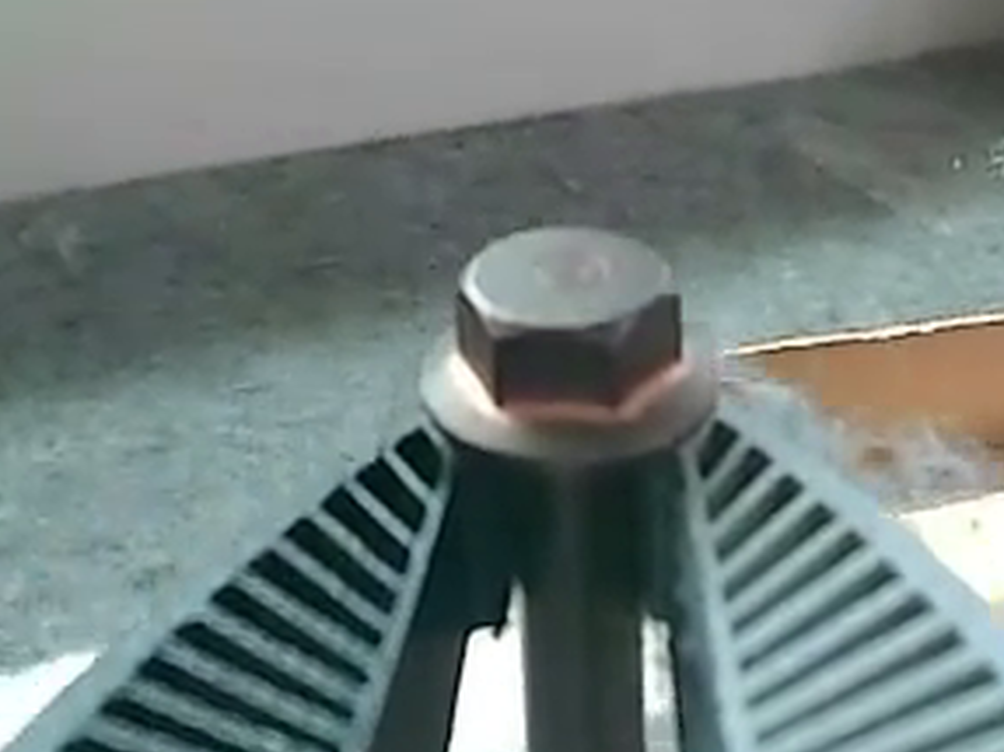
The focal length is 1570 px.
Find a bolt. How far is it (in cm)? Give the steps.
Pixel: (571, 313)
Opposite edges: (456, 320), (680, 320)
Size in pixels = 680 - 456 = 224 px
True size: about 1.8 cm
Depth = focal length * true size / size in pixels = 1570 * 1.8 / 224 = 12.6 cm
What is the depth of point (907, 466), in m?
0.428
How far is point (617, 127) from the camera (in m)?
0.585
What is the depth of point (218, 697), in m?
0.095
